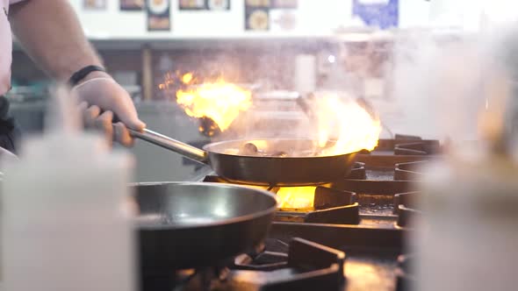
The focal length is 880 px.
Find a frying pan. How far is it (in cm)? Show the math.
Location: (260, 164)
Endpoints: (130, 132), (349, 171)
Apparent span = √((349 − 130)² + (171 − 132)²) = 222 px
Physical span ≈ 35.6 cm
Distance = focal length × physical span / apparent span = 880 × 35.6 / 222 = 141.1 cm
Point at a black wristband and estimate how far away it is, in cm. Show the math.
Location: (83, 74)
Endpoints: (68, 81), (101, 67)
Apparent span = √((101 − 68)² + (81 − 67)²) = 36 px
Physical span ≈ 7.0 cm
Distance = focal length × physical span / apparent span = 880 × 7.0 / 36 = 171.1 cm
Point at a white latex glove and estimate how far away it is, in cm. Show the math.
Location: (108, 107)
Endpoints: (84, 81), (133, 141)
Apparent span = √((133 − 84)² + (141 − 81)²) = 77 px
Physical span ≈ 13.8 cm
Distance = focal length × physical span / apparent span = 880 × 13.8 / 77 = 157.7 cm
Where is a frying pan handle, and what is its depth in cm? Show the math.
Location: (171, 145)
Endpoints: (128, 129), (208, 159)
Apparent span = √((208 − 128)² + (159 − 129)²) = 85 px
Physical span ≈ 14.2 cm
Distance = focal length × physical span / apparent span = 880 × 14.2 / 85 = 147.0 cm
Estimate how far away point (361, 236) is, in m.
1.200
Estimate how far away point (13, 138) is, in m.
1.770
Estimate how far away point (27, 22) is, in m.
1.868
